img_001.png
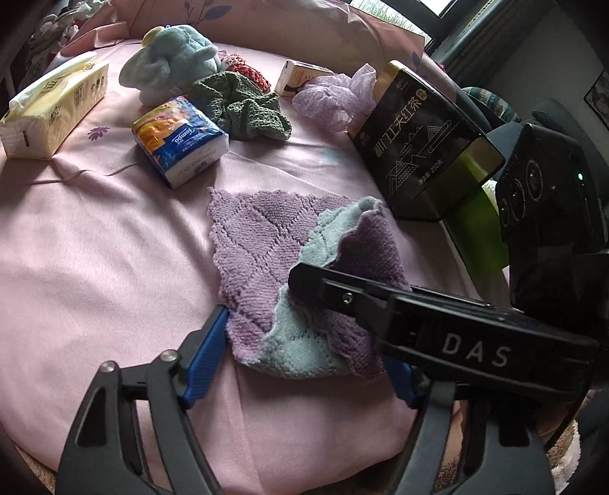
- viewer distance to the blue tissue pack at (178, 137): 12.7 cm
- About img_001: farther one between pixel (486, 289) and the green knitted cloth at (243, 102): Pixel (486, 289)
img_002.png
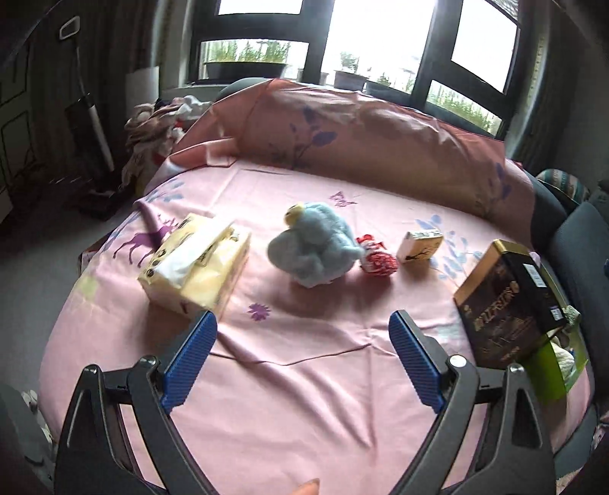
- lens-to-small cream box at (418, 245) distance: 32.4 cm
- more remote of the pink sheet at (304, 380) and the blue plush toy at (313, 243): The blue plush toy
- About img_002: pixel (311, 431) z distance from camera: 16.2 cm
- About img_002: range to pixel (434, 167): 52.6 cm
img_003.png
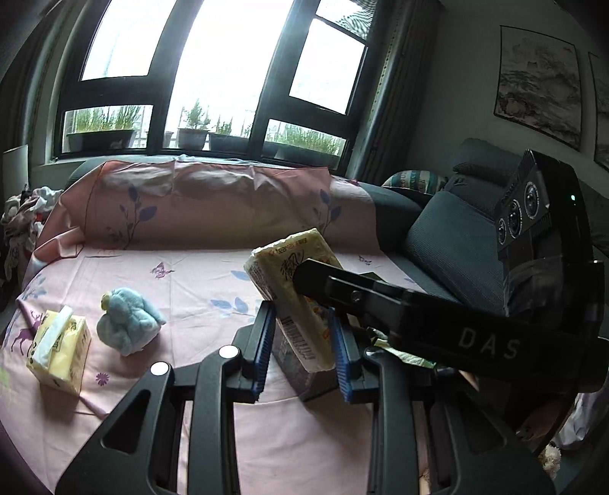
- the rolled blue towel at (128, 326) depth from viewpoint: 24.8 cm
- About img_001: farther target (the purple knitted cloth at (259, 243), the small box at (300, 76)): The small box
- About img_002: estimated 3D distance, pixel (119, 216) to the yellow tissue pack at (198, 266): 105.7 cm
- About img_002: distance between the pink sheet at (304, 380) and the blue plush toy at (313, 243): 14.6 cm
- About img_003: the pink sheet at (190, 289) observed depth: 43.1 cm
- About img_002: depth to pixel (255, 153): 55.3 cm
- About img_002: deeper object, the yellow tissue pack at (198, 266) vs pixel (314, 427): The yellow tissue pack at (198, 266)
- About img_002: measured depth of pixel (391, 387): 20.1 cm
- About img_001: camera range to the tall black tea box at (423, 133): 17.2 cm
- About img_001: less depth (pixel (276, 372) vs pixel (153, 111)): Pixel (276, 372)
